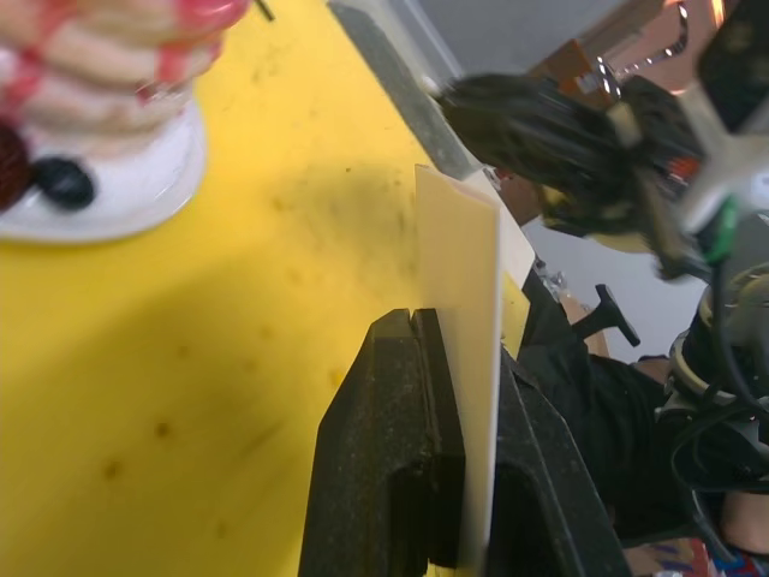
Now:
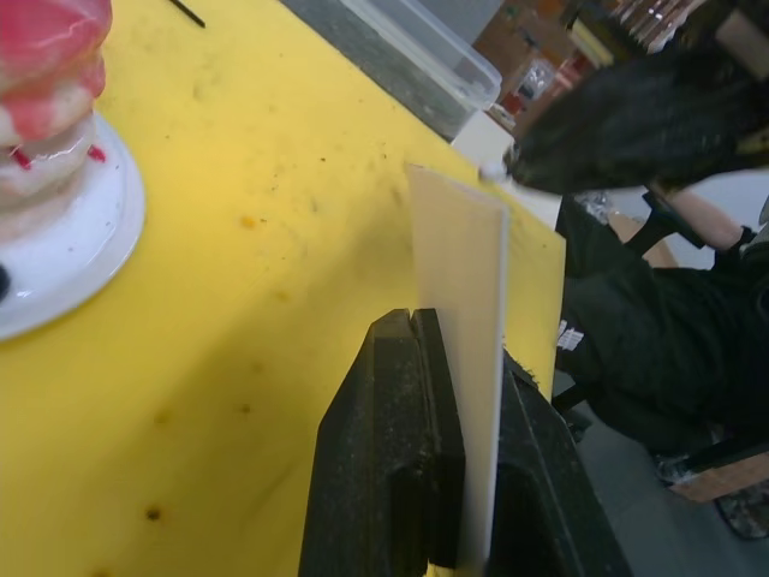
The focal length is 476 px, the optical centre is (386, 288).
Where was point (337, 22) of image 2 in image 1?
[380, 52]
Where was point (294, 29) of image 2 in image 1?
[344, 47]
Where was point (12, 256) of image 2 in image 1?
[100, 174]
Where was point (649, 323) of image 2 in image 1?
[575, 402]
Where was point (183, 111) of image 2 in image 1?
[242, 90]
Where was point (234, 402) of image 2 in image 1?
[245, 353]
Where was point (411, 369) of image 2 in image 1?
on the gripper
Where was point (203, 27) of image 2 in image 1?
[272, 21]
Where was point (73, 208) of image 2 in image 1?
[152, 148]
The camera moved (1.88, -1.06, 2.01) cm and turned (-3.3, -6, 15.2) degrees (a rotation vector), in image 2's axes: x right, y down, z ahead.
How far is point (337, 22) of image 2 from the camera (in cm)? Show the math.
Same point in image 1: (380, 52)
Lens distortion: small
Without the rotation = (380, 52) rotated by (3.3, 6, -15.2) degrees = (363, 21)
Parallax in x = 363 - 337 = 26 px
Pixels from centre = 363 - 386 = -23 px
Depth = (focal length × move right - pixels from centre × move ahead) / parallax = (476 × 1.88 - (-23) × 2.01) / 26 = (894.88 - (-46.23)) / 26 = 941.11 / 26 = 36.2 cm
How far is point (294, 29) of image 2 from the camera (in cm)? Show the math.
Same point in image 1: (344, 47)
Lens distortion: small
Without the rotation = (344, 47) rotated by (3.3, 6, -15.2) degrees = (326, 28)
Parallax in x = 326 - 294 = 32 px
Pixels from centre = 326 - 386 = -60 px
Depth = (focal length × move right - pixels from centre × move ahead) / parallax = (476 × 1.88 - (-60) × 2.01) / 32 = (894.88 - (-120.6)) / 32 = 1015.48 / 32 = 31.7 cm
